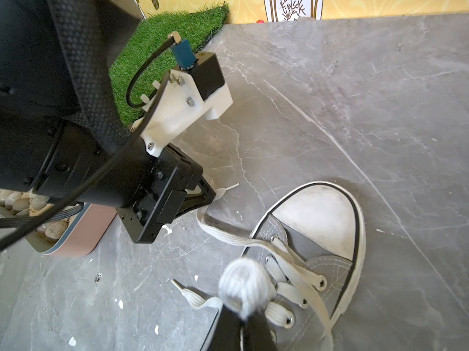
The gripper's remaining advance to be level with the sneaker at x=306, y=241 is 5.7 centimeters.
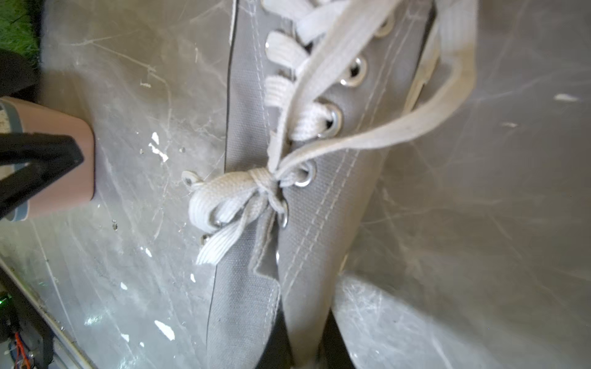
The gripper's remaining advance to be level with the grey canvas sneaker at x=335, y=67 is 1.6 centimeters.
